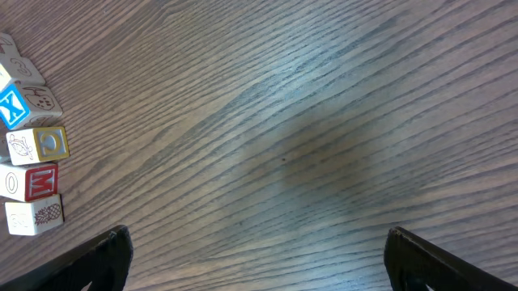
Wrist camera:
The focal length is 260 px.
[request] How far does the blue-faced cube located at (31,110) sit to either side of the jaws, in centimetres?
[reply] left: 19.1 centimetres
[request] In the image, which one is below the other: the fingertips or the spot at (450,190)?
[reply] the fingertips
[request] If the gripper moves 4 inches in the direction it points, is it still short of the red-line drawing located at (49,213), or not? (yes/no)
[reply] yes
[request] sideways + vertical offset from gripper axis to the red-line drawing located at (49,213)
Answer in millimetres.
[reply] left: 197 millimetres, down: 91 millimetres
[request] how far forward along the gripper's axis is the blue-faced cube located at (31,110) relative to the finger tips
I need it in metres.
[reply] about 0.138 metres
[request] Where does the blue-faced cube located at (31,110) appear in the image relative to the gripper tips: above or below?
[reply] above
